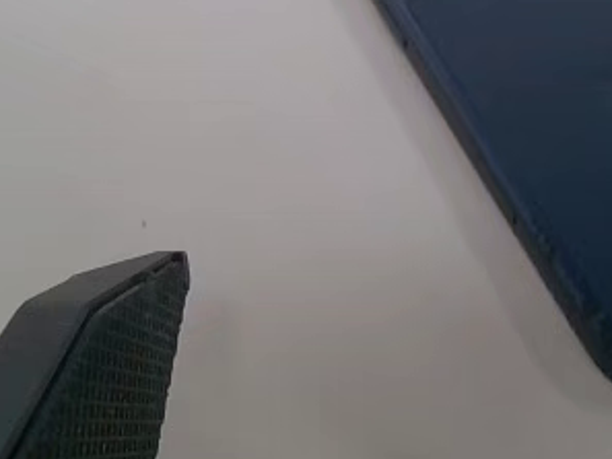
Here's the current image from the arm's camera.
Q1. Estimate depth: the point at (429, 5).
A1. 6.8 inches or so.

Q2. depth from camera for the point at (485, 163)
A2. 5.7 inches or so.

Q3. For the point at (487, 297) and the point at (1, 346), whose distance to the camera is larger?
A3. The point at (487, 297), by depth.

Q4. does the camera sit more than 3.1 inches from the point at (446, 338)
(Y/N)
A4. Y

